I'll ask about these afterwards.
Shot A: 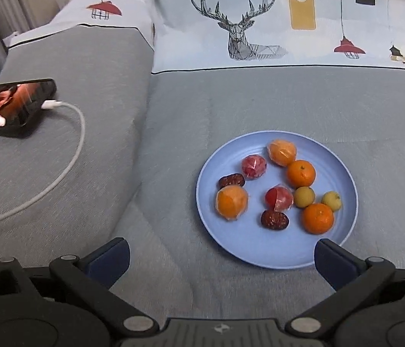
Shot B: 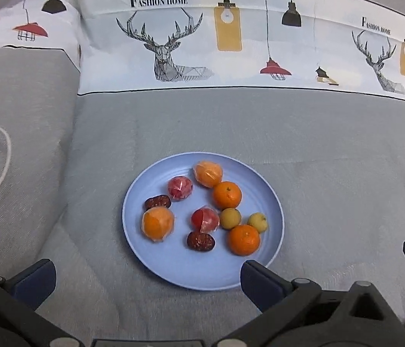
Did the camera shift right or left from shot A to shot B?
right
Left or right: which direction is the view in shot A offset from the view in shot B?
left
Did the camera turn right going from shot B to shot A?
no
